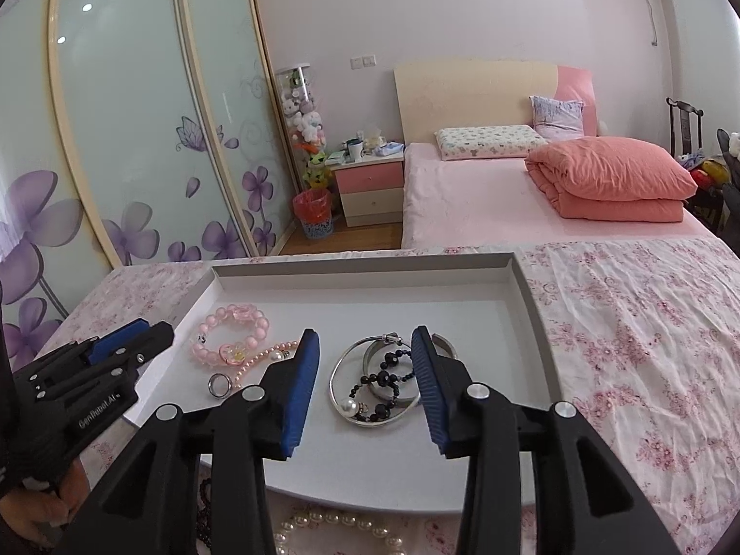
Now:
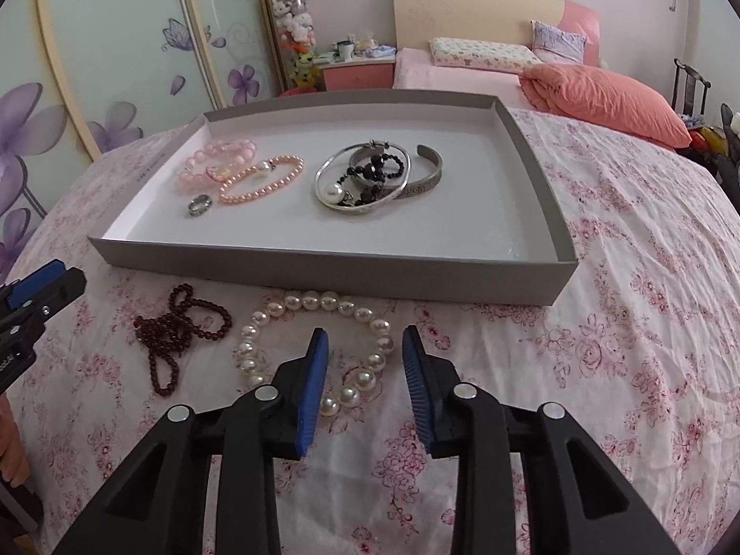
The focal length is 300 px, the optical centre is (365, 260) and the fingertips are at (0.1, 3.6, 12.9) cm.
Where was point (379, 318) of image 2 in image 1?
[393, 536]
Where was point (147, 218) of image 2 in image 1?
[165, 384]
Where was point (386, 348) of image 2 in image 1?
out of view
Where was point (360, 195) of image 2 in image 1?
[375, 409]
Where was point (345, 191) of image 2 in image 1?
[359, 404]
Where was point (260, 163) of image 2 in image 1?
[272, 349]
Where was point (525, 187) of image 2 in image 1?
[538, 370]
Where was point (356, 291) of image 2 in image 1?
[374, 512]
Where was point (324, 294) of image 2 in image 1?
[345, 513]
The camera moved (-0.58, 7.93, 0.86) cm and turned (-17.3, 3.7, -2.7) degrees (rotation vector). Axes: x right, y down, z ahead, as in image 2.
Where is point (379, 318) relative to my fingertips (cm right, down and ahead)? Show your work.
Match in image 1: (393, 536)
Lens distortion: too large to triangulate
Depth by eye ≈ 13.7 cm
Right of the camera = (x - centre x) × depth / focal length = (379 - 365) × 13.7 / 300 = 0.6 cm
Down from the camera = (y - centre y) × depth / focal length = (318 - 260) × 13.7 / 300 = 2.6 cm
From the fingertips = (right, down, depth) - fingertips = (0.6, 2.6, 13.7) - (0.1, 3.6, 12.9) = (0.5, -1.0, 0.8) cm
Would closing now pinch that exact spot? maybe
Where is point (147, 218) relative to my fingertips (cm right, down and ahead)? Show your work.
Match in image 1: (165, 384)
Lens distortion: too large to triangulate
Depth by eye ≈ 21.7 cm
Right of the camera ≈ -19.8 cm
Down from the camera ≈ -3.8 cm
From the fingertips = (right, down, depth) - fingertips = (-19.8, -3.8, 21.7) - (0.1, 3.6, 12.9) = (-19.9, -7.4, 8.8) cm
Would closing now pinch that exact spot? no
